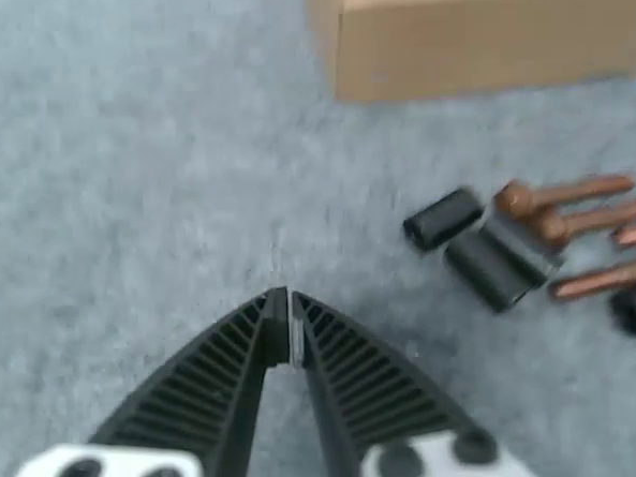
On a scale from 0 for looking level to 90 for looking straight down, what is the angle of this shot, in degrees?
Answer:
~58°
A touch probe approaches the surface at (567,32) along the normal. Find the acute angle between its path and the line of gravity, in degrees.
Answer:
~89°
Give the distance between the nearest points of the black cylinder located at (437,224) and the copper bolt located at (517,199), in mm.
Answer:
~12 mm
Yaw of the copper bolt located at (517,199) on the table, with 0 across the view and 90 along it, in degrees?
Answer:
~20°
